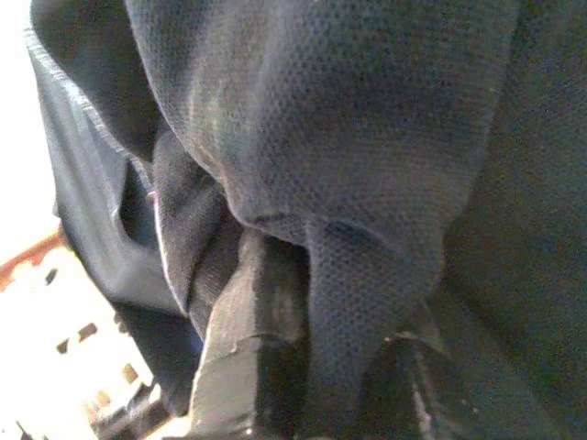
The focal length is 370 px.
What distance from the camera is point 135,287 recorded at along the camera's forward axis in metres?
0.458

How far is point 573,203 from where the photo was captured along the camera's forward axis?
0.248ft

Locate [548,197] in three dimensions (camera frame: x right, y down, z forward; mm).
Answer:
(53, -3, 76)

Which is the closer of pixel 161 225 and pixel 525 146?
pixel 525 146

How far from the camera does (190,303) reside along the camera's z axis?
3.95 inches

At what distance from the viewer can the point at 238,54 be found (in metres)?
0.061

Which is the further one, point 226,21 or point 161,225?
point 161,225

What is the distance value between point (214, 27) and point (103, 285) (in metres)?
0.522

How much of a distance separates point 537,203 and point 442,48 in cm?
4.5

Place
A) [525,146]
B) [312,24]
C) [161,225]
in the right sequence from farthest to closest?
[161,225], [525,146], [312,24]

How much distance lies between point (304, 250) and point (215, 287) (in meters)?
0.038

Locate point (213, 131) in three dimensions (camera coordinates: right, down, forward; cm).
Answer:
(-1.4, -1.4, 6.5)

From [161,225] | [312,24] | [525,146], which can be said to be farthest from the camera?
[161,225]

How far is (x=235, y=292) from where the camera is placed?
6.3cm

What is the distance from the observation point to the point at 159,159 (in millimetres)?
100

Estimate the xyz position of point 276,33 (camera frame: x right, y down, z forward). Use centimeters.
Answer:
(-0.3, -2.6, 5.4)

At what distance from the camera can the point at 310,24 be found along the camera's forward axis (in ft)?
0.165

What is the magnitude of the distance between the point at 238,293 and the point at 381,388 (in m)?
0.027

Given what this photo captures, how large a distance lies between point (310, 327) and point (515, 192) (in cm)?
5.1

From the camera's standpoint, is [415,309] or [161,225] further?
[161,225]

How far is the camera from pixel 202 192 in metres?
0.094

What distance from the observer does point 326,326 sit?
2.20 inches

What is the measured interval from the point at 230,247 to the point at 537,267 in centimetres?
7.2
